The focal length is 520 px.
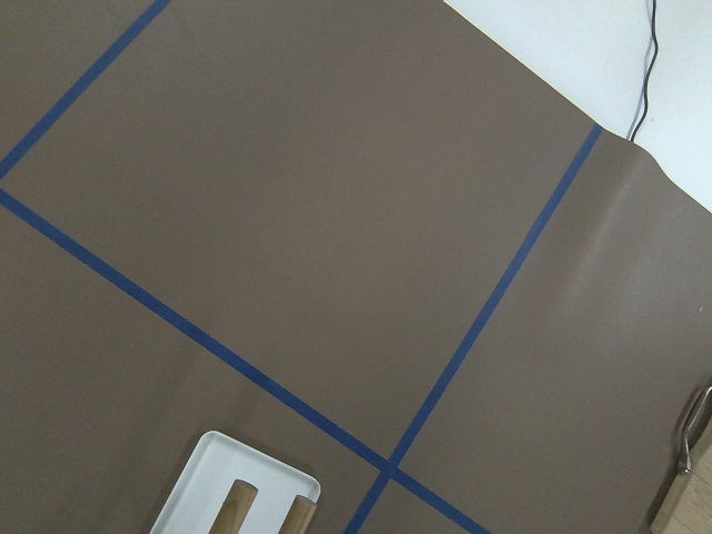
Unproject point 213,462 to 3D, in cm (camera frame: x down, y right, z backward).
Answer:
(15.2, -11.4, -41.0)

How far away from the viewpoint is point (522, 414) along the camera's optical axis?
0.468 metres

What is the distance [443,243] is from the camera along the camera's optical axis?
0.478m

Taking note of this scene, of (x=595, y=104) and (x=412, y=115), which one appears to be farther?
(x=595, y=104)

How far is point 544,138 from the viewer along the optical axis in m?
0.515

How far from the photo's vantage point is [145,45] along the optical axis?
450mm

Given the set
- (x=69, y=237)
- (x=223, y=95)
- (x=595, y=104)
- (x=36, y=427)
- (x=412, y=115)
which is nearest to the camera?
(x=36, y=427)

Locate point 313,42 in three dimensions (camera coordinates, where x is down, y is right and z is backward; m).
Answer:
(-0.211, -0.040, -0.482)

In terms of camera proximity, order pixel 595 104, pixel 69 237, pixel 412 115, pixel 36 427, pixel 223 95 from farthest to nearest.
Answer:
pixel 595 104 > pixel 412 115 > pixel 223 95 > pixel 69 237 > pixel 36 427

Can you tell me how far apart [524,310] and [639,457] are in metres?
0.176

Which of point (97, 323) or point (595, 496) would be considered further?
point (595, 496)

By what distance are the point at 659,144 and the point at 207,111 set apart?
0.561 meters

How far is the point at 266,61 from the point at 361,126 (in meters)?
0.103

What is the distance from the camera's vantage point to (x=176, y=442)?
408 mm

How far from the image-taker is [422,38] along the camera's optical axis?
0.505m

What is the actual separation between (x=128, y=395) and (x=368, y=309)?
0.675 feet

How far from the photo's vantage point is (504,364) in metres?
0.472

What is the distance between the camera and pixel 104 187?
425mm

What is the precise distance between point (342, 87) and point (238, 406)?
29.9 cm

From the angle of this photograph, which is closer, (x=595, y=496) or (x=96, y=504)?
(x=96, y=504)

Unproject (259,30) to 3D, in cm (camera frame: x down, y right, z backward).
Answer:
(-21.9, -8.9, -47.3)

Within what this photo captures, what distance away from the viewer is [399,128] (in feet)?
1.594

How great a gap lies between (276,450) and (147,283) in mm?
172
